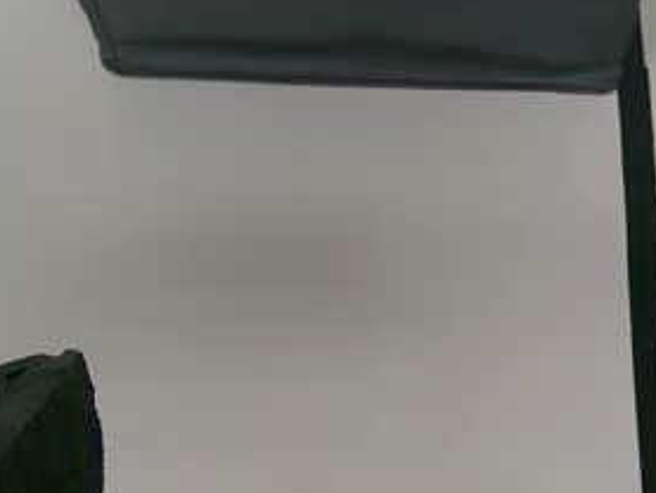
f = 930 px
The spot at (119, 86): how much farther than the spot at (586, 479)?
140 millimeters

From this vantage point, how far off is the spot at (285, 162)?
524 millimeters

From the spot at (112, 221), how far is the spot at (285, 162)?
96 millimeters

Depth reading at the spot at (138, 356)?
477 millimeters

